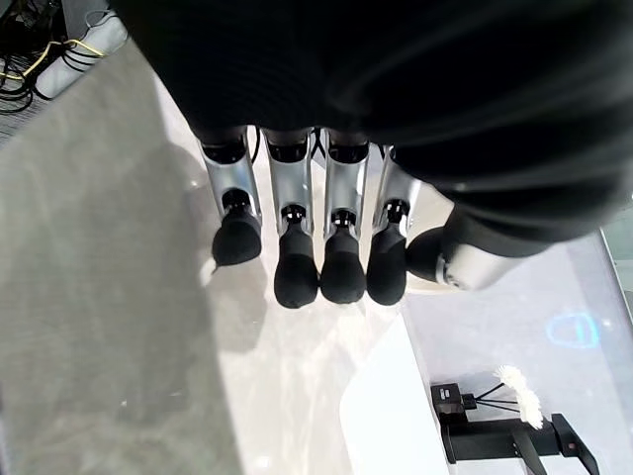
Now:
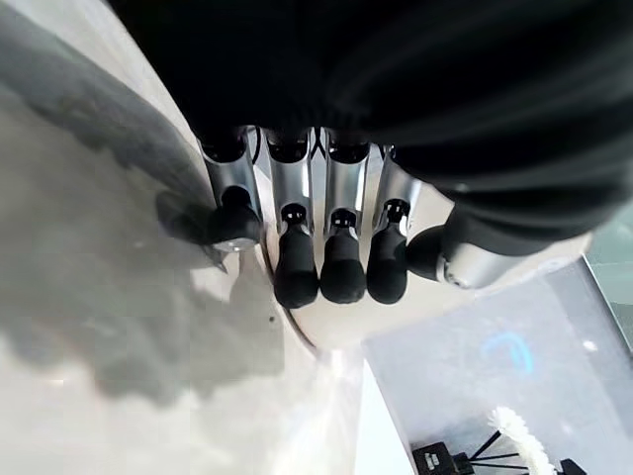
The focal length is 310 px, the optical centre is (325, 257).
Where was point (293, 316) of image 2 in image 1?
hidden
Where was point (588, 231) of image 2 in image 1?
on the gripper
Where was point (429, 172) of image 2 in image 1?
on the gripper
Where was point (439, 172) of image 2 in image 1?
on the gripper
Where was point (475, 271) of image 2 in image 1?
on the gripper
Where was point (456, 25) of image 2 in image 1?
on the gripper
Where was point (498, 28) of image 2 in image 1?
on the gripper
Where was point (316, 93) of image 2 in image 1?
on the gripper
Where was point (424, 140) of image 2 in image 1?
on the gripper
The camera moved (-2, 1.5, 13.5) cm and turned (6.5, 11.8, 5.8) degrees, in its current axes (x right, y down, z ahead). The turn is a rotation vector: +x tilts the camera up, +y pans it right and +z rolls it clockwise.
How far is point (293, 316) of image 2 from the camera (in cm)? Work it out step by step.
In image 1: hidden, so can't triangulate
Estimated depth ≈ 18.6 cm
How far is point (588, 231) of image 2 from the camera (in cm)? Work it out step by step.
In image 1: it moves with the camera, so can't triangulate
Estimated depth ≈ 6.9 cm
